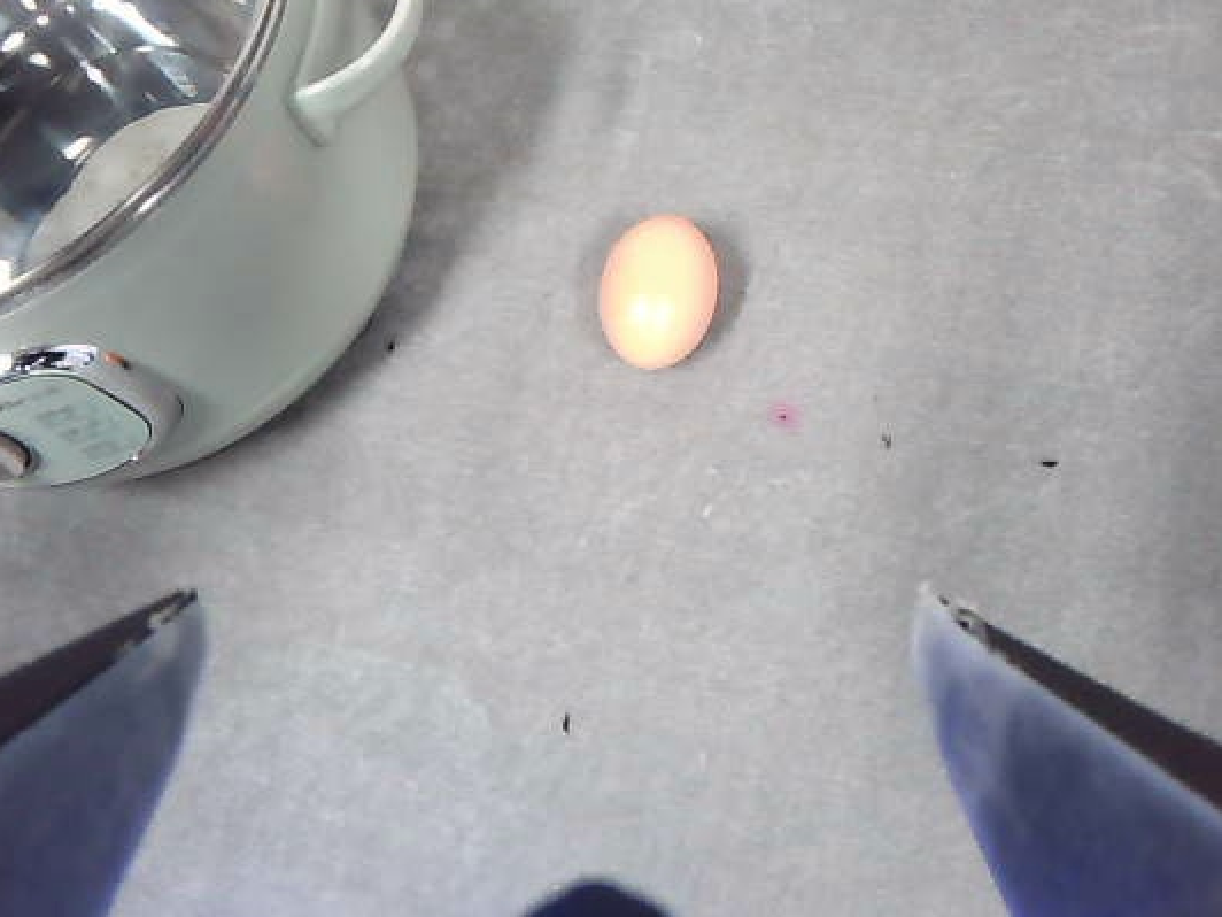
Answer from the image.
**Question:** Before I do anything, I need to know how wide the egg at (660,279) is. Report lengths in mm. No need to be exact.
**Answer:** 42

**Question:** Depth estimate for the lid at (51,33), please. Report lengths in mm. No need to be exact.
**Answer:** 415

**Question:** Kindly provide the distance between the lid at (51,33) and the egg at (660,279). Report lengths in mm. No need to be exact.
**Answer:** 266

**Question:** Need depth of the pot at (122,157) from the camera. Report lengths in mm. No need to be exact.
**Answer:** 450

